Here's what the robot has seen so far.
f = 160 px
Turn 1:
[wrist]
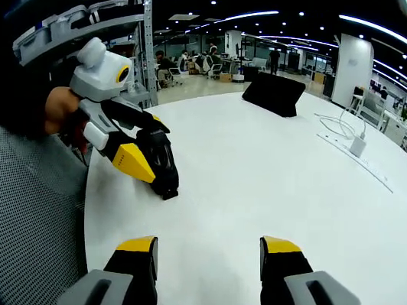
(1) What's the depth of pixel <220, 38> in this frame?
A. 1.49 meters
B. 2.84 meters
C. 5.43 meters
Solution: C
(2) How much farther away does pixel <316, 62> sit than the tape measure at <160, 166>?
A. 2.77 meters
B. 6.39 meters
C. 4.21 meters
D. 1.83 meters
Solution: C
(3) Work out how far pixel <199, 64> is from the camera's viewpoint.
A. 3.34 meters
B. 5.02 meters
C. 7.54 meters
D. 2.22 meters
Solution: B
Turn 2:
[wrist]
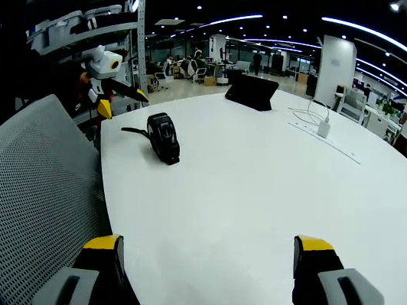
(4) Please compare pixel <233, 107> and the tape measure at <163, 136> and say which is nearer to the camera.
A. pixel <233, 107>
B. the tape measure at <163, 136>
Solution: B
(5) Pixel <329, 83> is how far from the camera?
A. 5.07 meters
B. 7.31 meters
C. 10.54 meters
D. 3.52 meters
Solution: D
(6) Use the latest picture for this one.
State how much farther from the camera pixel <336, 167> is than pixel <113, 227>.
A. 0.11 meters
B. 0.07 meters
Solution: A
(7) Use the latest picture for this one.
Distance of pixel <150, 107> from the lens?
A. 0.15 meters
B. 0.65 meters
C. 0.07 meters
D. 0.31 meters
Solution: B
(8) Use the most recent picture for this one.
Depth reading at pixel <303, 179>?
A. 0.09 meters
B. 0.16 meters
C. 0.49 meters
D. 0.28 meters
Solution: D
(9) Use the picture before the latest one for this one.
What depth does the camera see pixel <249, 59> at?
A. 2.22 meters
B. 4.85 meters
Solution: B
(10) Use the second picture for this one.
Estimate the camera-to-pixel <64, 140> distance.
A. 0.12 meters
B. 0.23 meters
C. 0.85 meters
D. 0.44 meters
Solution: B
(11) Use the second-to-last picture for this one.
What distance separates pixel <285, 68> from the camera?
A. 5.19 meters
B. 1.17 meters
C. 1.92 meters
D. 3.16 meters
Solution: A
